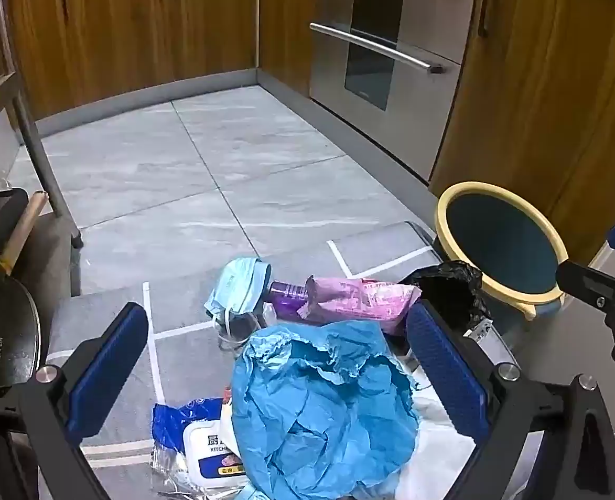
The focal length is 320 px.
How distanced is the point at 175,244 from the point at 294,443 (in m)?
0.62

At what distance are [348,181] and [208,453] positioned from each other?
0.84 m

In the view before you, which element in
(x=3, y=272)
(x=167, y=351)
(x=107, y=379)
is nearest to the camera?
(x=107, y=379)

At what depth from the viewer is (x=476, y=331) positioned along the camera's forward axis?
0.28 meters

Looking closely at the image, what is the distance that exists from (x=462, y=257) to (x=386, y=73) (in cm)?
58.2

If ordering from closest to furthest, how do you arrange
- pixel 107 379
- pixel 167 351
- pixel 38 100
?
1. pixel 107 379
2. pixel 167 351
3. pixel 38 100

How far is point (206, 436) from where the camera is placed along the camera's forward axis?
231 millimetres

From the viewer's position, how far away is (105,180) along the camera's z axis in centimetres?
85.7

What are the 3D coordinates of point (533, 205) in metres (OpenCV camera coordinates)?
(0.455, -0.073, 0.522)

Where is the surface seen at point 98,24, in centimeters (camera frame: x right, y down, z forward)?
(-81.6, -88.0, 84.0)

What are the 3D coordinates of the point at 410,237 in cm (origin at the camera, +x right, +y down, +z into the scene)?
(15.2, -1.6, 45.6)

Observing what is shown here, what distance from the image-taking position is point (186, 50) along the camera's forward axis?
44.76 inches

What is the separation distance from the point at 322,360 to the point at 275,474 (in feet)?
0.32

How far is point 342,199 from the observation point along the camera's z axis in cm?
88.2

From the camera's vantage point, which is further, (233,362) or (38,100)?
(38,100)

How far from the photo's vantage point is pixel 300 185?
2.981 ft

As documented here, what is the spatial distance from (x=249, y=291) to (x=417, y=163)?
2.072 feet

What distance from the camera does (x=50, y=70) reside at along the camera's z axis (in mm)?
845

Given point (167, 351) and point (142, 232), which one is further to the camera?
point (142, 232)

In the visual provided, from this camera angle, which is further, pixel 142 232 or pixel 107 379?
pixel 142 232

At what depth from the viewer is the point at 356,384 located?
0.25 meters

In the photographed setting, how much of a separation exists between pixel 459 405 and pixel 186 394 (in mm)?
281

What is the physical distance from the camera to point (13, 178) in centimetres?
83.2
